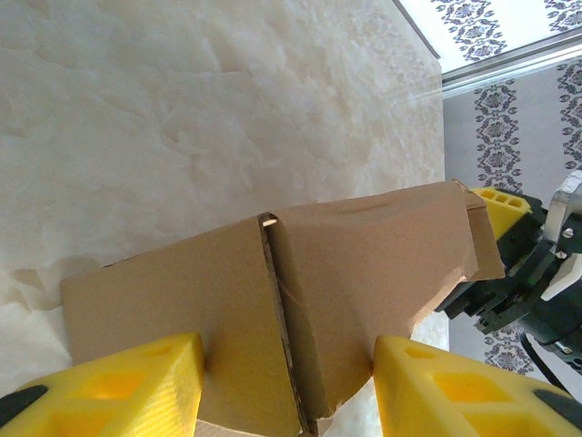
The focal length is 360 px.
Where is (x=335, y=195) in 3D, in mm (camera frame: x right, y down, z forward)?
(52, -27, 372)

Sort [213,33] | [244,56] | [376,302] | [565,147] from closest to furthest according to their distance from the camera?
1. [376,302]
2. [213,33]
3. [244,56]
4. [565,147]

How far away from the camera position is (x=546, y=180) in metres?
0.61

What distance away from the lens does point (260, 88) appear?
30.1 cm

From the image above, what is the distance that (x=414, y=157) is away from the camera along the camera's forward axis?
1.768 feet

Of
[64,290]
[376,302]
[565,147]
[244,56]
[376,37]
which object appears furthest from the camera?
[565,147]

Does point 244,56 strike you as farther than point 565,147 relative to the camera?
No

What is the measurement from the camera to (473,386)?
0.07 meters

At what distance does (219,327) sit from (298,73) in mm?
302

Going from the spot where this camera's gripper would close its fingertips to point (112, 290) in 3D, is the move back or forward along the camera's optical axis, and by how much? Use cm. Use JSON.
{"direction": "forward", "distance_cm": 4.5}

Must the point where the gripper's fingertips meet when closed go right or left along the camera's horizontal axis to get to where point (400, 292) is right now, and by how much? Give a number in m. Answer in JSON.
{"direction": "right", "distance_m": 0.037}

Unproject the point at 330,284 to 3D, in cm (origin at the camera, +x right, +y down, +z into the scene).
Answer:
(1.1, 1.6, 8.9)

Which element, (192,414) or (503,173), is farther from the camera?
(503,173)

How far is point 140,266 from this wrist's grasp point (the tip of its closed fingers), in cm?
6.0

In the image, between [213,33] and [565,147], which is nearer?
[213,33]

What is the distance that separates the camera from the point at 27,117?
175 millimetres

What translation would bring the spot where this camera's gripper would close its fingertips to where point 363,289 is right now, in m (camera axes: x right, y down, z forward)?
(0.021, -0.015, 0.006)

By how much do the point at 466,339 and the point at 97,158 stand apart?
668 mm

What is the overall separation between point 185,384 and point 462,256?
5.64 inches

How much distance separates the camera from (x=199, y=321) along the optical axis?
0.323 ft

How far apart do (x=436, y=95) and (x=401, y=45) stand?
5.88 inches

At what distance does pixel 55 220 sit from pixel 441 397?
0.19 meters

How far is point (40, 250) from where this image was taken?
0.574 feet

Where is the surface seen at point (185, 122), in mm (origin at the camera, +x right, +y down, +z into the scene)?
(-68, -68, 244)

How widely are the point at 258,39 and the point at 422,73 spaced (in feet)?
1.32

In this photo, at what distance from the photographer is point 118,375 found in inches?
2.80

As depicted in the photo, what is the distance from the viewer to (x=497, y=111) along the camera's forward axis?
2.226 feet
